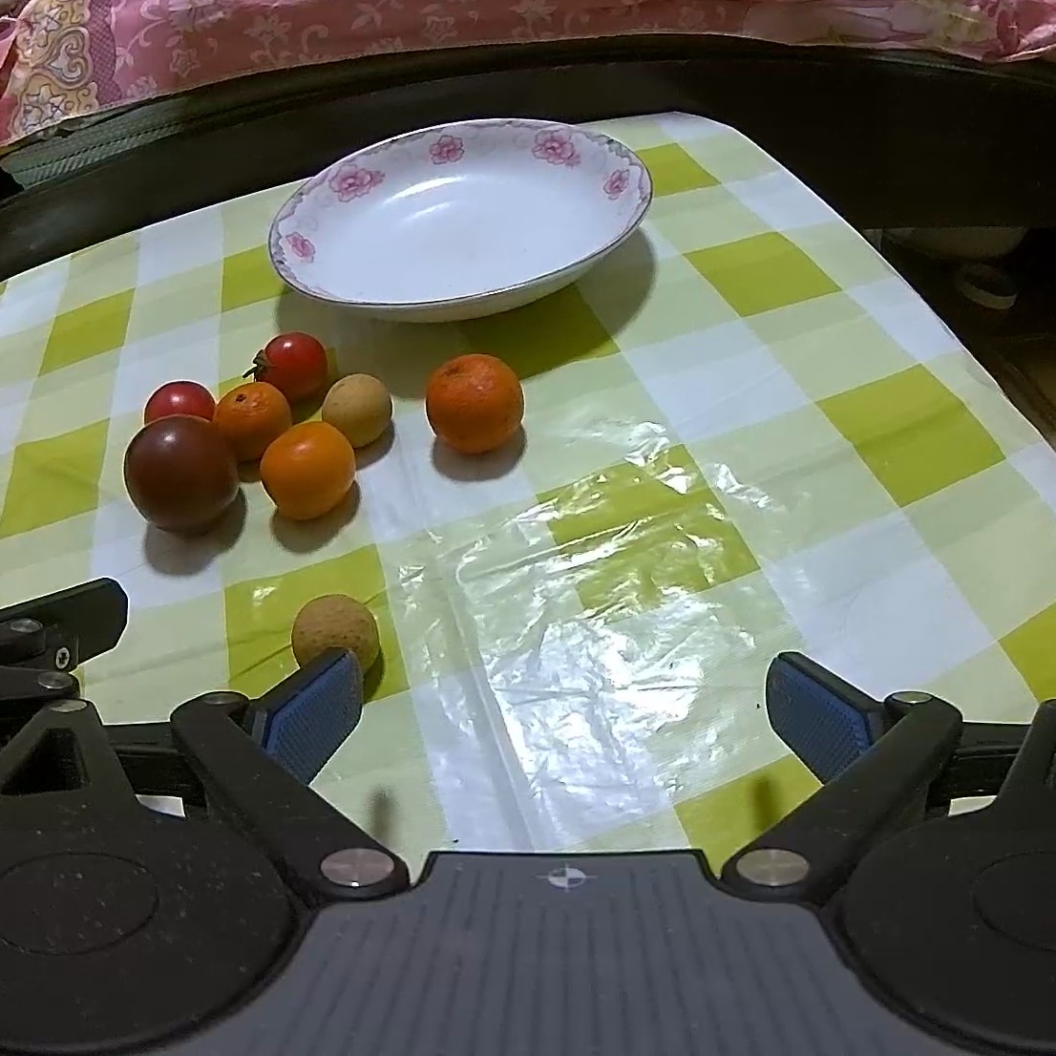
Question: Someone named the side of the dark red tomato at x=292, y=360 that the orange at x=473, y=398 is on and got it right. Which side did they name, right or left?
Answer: Right.

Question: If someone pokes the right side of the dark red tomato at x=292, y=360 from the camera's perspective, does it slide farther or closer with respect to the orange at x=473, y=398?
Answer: Farther.

